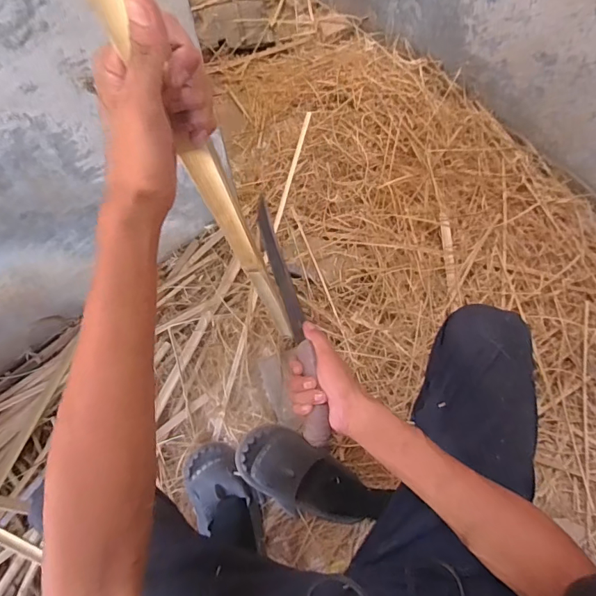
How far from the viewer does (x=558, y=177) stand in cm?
110.8

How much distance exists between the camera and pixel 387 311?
973 millimetres

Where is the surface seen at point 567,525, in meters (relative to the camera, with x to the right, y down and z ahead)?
(0.529, 0.448, 0.865)

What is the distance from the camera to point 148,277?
12.89 inches

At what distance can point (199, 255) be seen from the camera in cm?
105.9

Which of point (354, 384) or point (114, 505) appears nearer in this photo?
point (114, 505)

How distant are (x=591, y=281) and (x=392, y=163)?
0.534 meters

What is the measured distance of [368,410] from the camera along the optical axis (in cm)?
50.4

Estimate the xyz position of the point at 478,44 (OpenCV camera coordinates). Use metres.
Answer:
(0.437, -0.617, 1.109)

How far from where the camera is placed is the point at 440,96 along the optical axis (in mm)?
1193

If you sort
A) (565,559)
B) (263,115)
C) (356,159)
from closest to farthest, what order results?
(565,559), (356,159), (263,115)

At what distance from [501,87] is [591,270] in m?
0.494

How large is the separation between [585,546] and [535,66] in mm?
1017

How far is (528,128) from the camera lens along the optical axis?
112.1cm

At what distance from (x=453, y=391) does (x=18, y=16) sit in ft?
2.317

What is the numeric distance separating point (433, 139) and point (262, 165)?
45.8 cm

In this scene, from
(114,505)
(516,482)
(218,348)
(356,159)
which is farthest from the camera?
(356,159)

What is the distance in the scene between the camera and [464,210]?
1.085m

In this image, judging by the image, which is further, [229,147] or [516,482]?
[229,147]

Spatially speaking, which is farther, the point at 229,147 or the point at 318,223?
the point at 229,147

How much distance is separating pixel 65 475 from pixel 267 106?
123.9 centimetres

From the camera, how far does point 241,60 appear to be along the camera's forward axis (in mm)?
1355

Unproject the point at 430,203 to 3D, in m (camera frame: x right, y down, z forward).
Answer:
(0.319, -0.229, 1.086)
